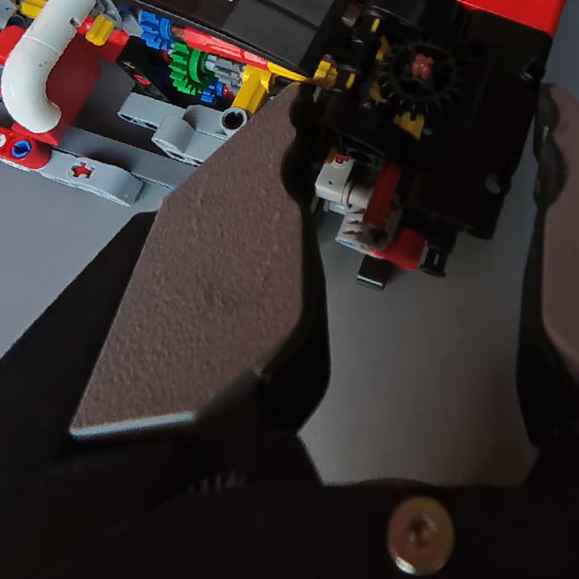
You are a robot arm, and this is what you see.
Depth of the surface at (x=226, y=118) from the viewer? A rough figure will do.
~6 inches.
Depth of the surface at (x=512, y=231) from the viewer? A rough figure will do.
~6 inches.
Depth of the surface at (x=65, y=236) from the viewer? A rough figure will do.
~8 inches.
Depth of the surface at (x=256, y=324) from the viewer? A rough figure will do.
~3 inches.
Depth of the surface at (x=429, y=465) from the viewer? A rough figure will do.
~6 inches.
